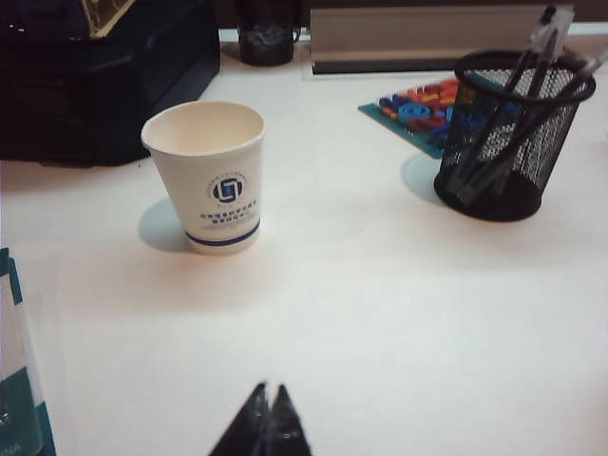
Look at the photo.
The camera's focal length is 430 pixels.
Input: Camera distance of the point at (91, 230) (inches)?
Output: Its depth is about 12.8 in.
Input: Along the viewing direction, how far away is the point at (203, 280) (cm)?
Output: Estimated at 28.4 cm.
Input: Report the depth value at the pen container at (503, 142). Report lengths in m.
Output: Around 0.290 m.
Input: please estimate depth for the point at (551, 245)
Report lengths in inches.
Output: Depth: 12.1 in.
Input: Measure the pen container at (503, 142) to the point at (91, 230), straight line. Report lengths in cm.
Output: My estimate is 30.1 cm.
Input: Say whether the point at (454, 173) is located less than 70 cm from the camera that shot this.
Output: yes
